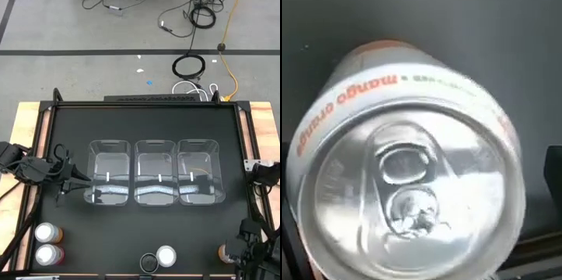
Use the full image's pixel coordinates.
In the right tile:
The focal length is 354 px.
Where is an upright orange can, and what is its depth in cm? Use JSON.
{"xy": [404, 181], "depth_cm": 8.4}
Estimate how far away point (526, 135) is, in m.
0.220
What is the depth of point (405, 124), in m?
0.081
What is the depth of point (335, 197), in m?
0.087
